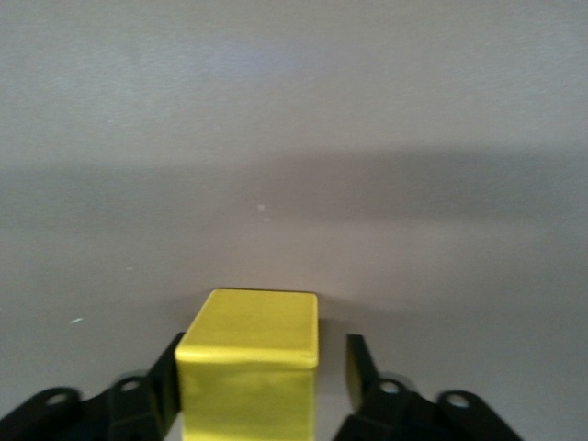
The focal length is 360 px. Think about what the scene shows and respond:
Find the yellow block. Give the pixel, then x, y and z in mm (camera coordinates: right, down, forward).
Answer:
[248, 358], at (-16, 47, 121)

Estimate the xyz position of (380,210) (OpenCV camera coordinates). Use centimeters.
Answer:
(3.7, -0.5, 15.8)

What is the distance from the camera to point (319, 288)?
16.9 centimetres

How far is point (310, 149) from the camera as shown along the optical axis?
0.152 meters

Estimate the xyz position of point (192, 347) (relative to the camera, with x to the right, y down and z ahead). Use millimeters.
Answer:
(-36, 44, 123)

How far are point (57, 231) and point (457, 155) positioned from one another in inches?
7.31

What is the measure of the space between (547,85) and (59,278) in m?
0.235

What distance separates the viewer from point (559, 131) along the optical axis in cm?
14.6

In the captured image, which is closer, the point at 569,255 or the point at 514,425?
the point at 569,255

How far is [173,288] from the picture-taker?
172 mm

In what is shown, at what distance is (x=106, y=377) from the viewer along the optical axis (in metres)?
0.188

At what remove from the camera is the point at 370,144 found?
0.494 feet

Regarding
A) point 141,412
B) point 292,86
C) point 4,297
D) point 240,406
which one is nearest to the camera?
point 141,412

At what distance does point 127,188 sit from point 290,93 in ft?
0.278

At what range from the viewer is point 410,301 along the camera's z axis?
0.554 ft

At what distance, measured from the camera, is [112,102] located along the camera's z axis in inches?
5.94

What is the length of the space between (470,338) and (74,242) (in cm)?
19.7

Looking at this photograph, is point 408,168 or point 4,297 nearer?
point 408,168
